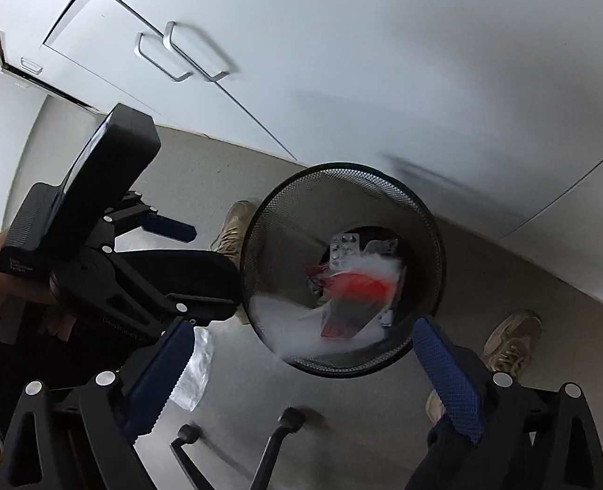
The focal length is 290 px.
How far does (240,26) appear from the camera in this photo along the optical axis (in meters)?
0.18

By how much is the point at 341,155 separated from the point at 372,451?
60.5cm

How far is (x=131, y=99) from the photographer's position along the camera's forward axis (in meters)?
0.59

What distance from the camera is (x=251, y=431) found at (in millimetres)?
624

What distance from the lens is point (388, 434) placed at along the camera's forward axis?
19.70 inches

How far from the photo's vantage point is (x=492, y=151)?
0.20 meters

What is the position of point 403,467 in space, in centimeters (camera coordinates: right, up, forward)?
(22.2, -48.9, 46.7)

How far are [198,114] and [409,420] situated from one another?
0.77 m

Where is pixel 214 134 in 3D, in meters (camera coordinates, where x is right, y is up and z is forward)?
(-0.222, 0.282, 0.679)

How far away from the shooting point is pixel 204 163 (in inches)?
31.11

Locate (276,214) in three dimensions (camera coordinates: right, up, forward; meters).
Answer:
(-0.035, 0.043, 0.407)

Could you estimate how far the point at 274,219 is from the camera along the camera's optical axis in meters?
0.41

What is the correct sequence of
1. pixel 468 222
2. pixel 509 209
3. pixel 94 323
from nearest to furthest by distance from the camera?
1. pixel 94 323
2. pixel 509 209
3. pixel 468 222

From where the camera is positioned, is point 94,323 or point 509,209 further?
point 509,209

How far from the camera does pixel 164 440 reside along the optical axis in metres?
0.73

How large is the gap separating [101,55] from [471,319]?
81.8cm

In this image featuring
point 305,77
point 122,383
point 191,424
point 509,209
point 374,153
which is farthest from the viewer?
point 191,424

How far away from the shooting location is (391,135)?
0.28 metres

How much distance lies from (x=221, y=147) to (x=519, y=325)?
84.4cm

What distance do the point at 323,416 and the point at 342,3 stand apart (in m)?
0.68

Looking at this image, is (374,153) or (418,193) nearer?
(374,153)

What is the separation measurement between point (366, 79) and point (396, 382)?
541 millimetres
